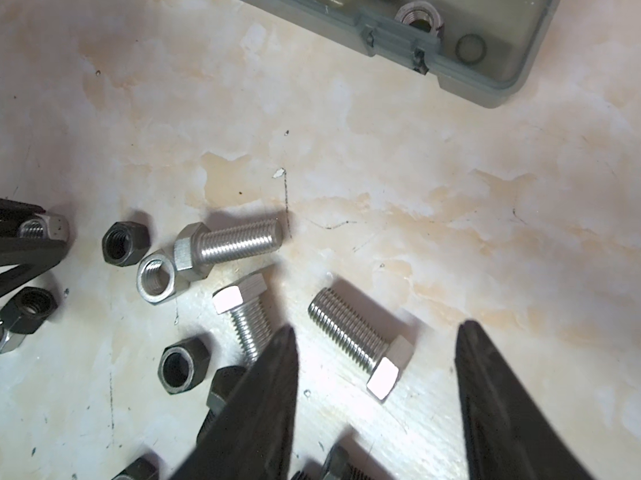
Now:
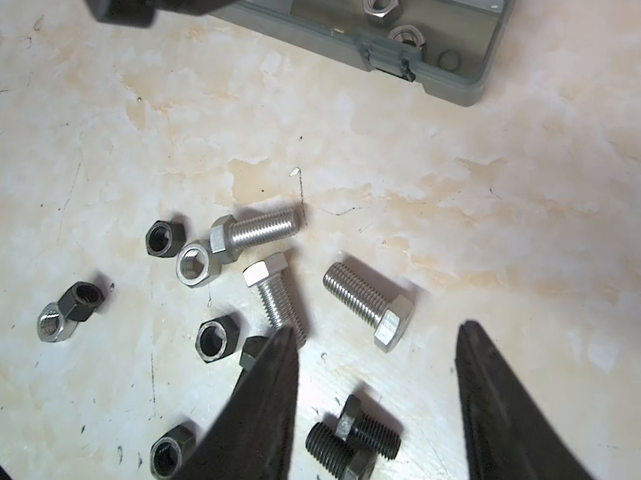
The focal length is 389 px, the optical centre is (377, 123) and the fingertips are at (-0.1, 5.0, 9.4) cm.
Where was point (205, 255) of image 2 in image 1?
[170, 268]
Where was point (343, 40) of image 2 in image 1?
[342, 19]
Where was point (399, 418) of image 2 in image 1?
[393, 475]
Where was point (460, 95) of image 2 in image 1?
[485, 97]
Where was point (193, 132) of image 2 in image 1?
[160, 117]
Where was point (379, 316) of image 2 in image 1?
[373, 361]
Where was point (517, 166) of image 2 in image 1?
[548, 185]
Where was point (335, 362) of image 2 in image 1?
[318, 402]
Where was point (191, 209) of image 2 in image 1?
[156, 208]
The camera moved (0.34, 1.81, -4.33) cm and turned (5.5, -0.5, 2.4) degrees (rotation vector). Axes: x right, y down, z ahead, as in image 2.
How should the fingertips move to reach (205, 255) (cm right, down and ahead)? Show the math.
In image 1: (170, 268)
Lens distortion: small
Without the rotation = (170, 268) rotated by (-5.5, 0.5, -2.4) degrees = (173, 320)
Parallax in y = 320 - 255 = 65 px
Pixels from centre = 320 - 123 = 197 px
Depth = (focal length × move down - pixels from centre × move ahead) / parallax = (389 × 1.81 - 197 × (-4.33)) / 65 = (704.09 - (-853.01)) / 65 = 1557.1 / 65 = 24.0 cm
Right of the camera ≈ -10.6 cm
Down from the camera ≈ 7.7 cm
Offset = (right, down, depth) - fingertips = (-10.6, 7.7, 24.0) - (-0.1, 5.0, 9.4) = (-10.5, 2.7, 14.6) cm
Would the fingertips close on that exact spot? no
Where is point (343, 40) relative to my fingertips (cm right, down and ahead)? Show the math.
In image 1: (342, 19)
Lens distortion: small
Without the rotation = (342, 19) rotated by (-5.5, 0.5, -2.4) degrees = (343, 60)
Parallax in y = 60 - 40 = 20 px
Pixels from centre = 60 - 123 = -63 px
Depth = (focal length × move down - pixels from centre × move ahead) / parallax = (389 × 1.81 - (-63) × (-4.33)) / 20 = (704.09 - 272.79) / 20 = 431.3 / 20 = 21.6 cm
Right of the camera ≈ -1.8 cm
Down from the camera ≈ -4.3 cm
Offset = (right, down, depth) - fingertips = (-1.8, -4.3, 21.6) - (-0.1, 5.0, 9.4) = (-1.7, -9.3, 12.2) cm
Would the fingertips close on that exact spot? no
